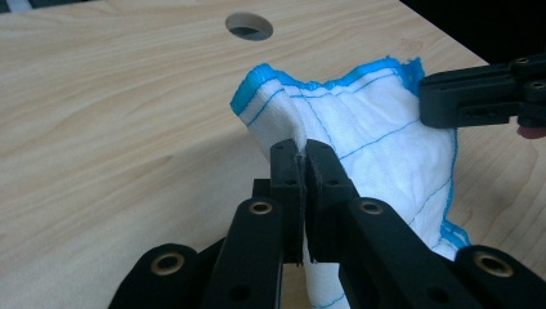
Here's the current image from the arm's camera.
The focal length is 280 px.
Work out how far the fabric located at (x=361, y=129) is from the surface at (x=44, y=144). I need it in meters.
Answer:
0.189 m
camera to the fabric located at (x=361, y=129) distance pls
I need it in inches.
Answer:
5.2 in
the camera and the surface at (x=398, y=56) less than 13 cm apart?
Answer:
no
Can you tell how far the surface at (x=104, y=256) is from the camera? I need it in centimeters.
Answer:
14.6 cm
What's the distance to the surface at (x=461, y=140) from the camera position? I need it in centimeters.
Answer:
25.6 cm
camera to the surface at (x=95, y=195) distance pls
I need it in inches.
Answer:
6.4 in
